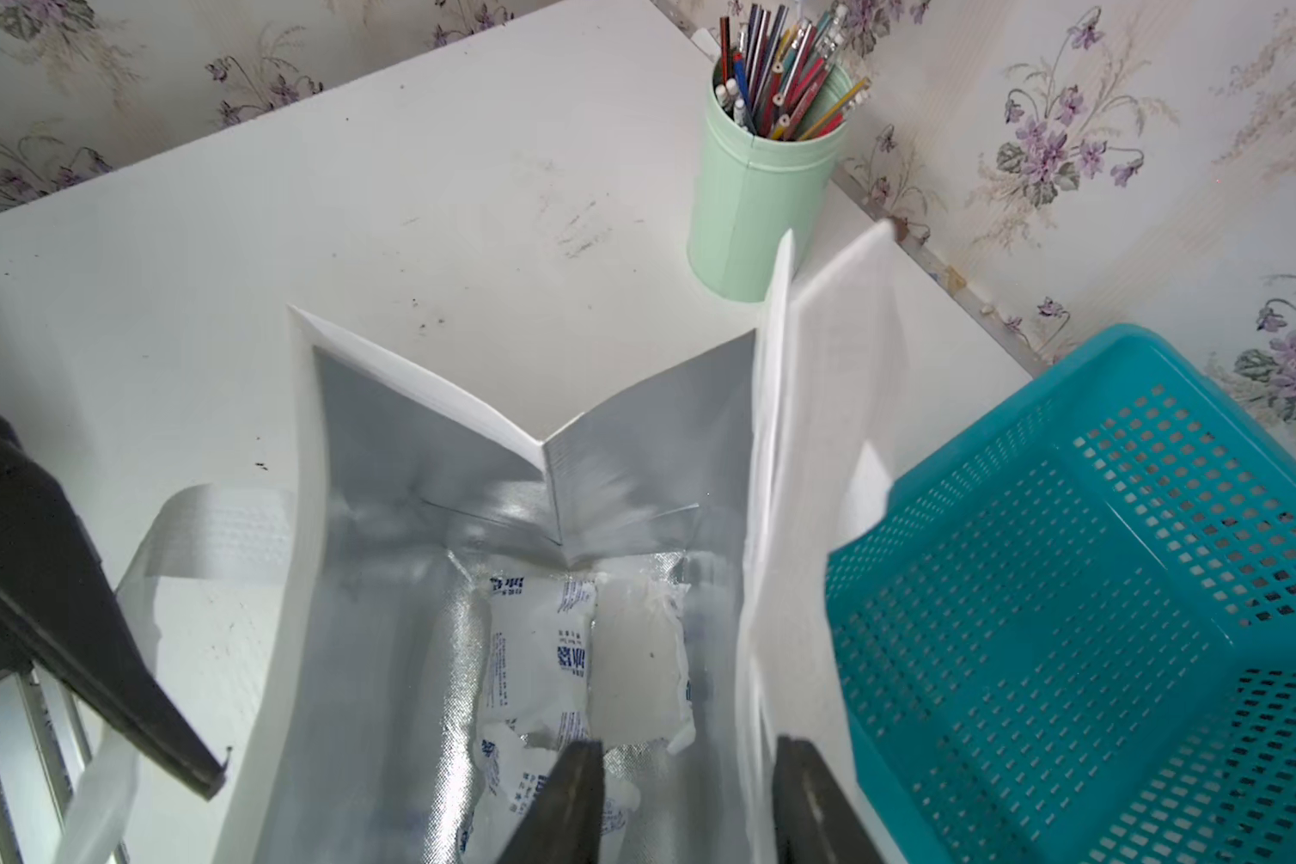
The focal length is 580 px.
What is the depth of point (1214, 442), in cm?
39.8
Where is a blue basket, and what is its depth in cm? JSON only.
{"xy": [1152, 671], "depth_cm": 41.9}
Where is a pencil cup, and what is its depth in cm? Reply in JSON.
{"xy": [763, 177], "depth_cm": 40.3}
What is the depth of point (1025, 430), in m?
0.418
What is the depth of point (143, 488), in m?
0.410
